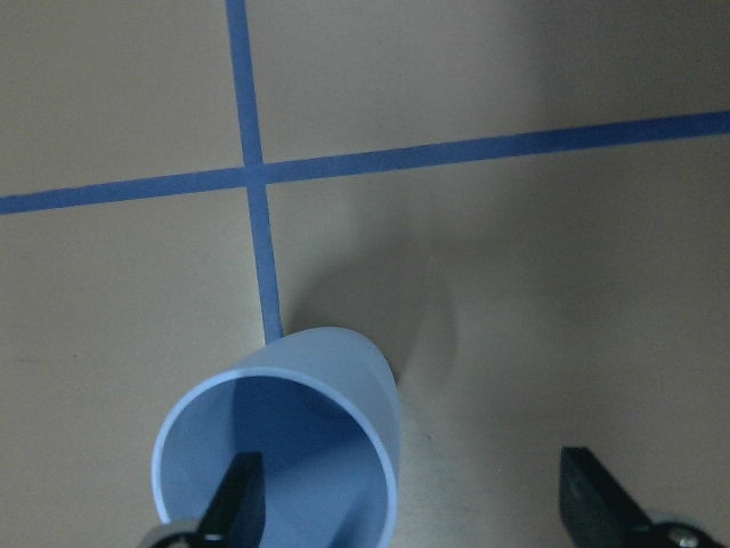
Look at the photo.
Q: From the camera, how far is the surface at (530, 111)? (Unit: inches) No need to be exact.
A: Roughly 9in.
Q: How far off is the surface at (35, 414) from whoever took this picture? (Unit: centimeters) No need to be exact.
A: I'd say 27cm.
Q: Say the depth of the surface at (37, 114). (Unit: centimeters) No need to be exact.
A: About 25cm from the camera.
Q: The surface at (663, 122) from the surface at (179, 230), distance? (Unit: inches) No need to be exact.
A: Somewhere around 8in.
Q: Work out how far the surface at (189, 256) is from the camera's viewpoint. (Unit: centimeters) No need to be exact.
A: 25cm.
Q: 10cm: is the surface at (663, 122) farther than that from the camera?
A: yes
